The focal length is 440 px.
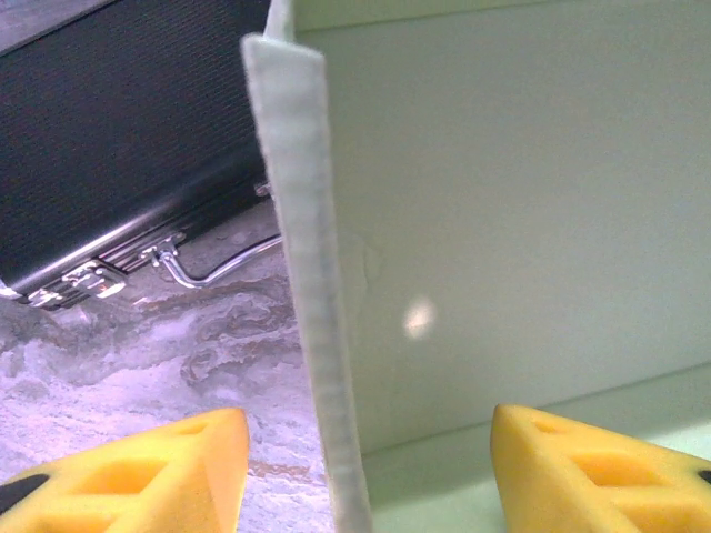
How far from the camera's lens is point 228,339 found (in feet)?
1.03

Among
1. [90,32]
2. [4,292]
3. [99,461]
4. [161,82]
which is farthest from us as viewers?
[90,32]

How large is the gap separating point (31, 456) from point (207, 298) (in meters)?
0.16

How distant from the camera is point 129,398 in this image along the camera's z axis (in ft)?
1.00

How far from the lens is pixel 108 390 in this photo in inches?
12.19

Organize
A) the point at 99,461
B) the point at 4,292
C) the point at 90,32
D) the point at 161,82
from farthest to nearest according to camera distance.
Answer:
the point at 90,32, the point at 161,82, the point at 4,292, the point at 99,461

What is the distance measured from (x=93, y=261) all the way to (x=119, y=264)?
21 mm

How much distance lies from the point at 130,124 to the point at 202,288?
0.12 meters

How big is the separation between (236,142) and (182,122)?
4.4cm

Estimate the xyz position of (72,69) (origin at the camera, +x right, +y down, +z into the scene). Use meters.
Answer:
(-0.216, -0.149, 0.323)

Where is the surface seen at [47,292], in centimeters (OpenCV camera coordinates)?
(-21.3, 1.7, 29.2)

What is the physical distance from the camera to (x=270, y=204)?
34.3 cm

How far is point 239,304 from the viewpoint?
1.051 feet

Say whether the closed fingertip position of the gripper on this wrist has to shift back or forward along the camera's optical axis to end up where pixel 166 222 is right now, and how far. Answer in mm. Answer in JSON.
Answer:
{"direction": "forward", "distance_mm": 202}

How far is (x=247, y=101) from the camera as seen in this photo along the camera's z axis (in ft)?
0.98

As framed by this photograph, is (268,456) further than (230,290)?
No

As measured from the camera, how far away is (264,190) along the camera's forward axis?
0.32m

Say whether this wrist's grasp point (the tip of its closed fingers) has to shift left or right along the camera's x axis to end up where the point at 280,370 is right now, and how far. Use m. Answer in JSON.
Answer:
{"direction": "left", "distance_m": 0.057}

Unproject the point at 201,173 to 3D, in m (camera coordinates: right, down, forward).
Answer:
(-0.105, -0.062, 0.287)

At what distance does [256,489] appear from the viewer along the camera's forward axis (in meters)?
0.28

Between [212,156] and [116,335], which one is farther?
[116,335]

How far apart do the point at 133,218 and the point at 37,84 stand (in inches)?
5.71

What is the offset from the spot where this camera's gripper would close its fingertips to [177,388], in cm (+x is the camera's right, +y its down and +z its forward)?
(-13.1, 5.0, 21.2)

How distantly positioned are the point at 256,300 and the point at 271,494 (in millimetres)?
130

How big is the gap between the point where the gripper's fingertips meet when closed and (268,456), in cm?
22.0

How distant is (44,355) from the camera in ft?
1.06

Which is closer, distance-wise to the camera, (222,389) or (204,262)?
(222,389)
